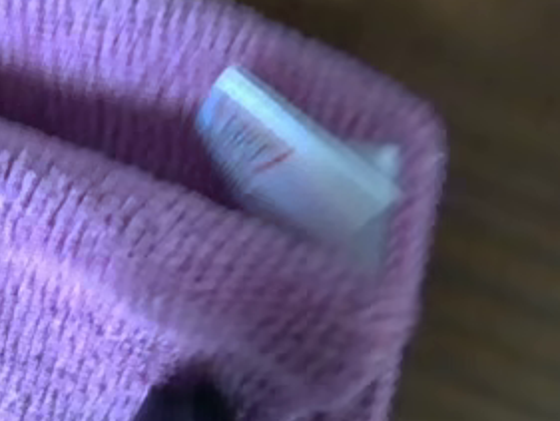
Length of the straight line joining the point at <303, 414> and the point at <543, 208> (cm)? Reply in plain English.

About 4.2 centimeters apart.

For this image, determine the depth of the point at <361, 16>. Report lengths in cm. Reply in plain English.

Roughly 8.6 centimeters from the viewpoint.

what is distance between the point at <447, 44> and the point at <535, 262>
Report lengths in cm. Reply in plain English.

Looks like 3.2 centimeters.

